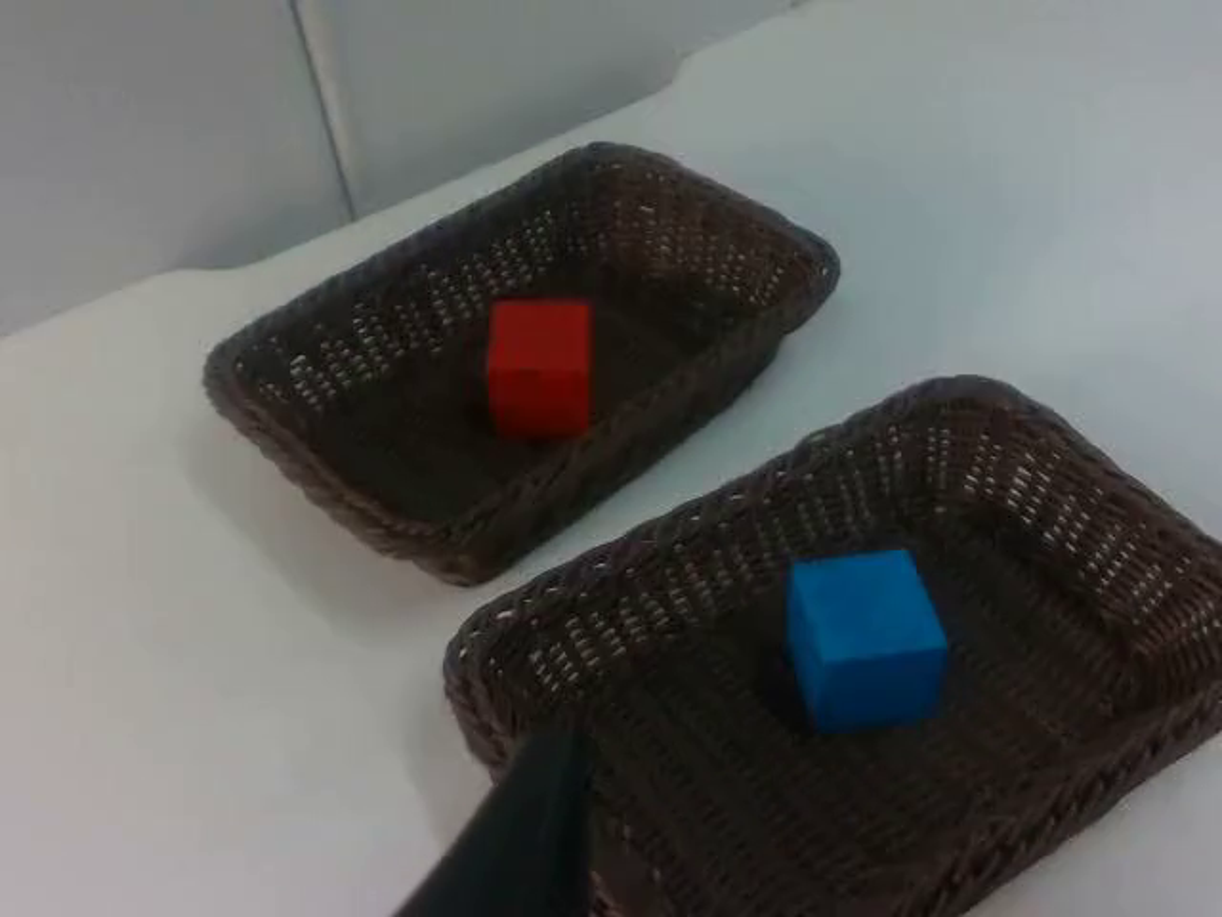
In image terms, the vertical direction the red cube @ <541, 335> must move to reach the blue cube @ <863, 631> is down.
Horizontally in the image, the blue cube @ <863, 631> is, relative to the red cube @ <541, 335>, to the right.
